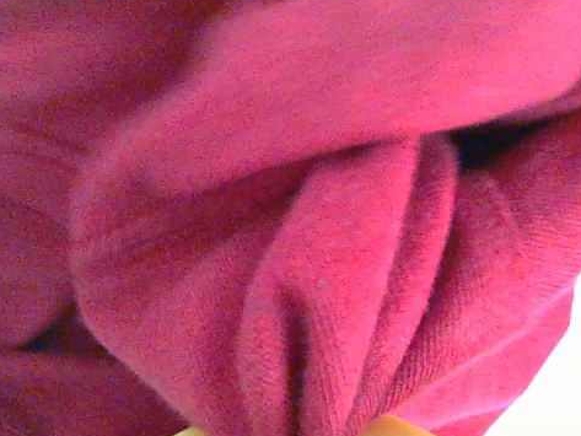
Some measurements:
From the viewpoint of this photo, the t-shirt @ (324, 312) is 6 centimeters away.
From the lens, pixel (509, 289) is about 7 centimeters away.
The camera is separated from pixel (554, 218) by 7 centimeters.
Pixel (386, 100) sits 7 centimeters from the camera.
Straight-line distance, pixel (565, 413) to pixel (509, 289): 20 centimeters.
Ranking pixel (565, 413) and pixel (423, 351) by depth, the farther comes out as pixel (565, 413).
